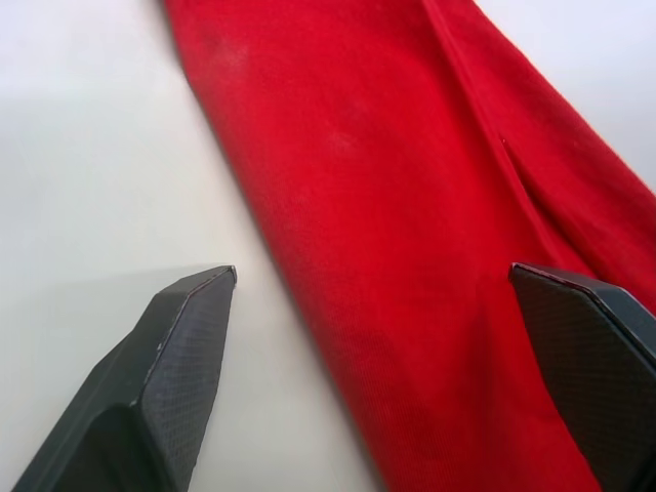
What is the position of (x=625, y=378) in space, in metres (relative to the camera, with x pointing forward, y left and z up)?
(0.062, -0.047, -0.021)

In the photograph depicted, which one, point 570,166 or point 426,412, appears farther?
point 570,166

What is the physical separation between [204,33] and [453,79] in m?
0.087

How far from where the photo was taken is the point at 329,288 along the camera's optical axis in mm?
96

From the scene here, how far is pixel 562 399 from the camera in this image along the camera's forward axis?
78mm

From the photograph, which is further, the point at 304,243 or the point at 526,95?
the point at 526,95

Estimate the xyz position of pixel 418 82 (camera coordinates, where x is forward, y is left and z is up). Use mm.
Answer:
(142, -32, 58)

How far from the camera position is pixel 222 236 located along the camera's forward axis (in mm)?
116

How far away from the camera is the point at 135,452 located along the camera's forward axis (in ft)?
0.189

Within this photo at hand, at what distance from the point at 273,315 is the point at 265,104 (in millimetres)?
63

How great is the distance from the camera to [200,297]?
77 mm

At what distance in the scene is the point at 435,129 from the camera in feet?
0.438

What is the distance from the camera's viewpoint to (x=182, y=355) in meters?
0.068

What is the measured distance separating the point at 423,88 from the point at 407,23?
3.1cm

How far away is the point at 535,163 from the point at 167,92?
0.127 meters

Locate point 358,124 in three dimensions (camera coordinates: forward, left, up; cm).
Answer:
(12.8, -1.0, 3.9)

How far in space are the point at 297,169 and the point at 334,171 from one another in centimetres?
1.1

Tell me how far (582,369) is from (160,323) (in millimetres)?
75

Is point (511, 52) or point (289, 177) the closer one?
point (289, 177)

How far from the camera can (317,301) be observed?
95mm

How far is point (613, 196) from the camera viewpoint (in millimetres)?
134
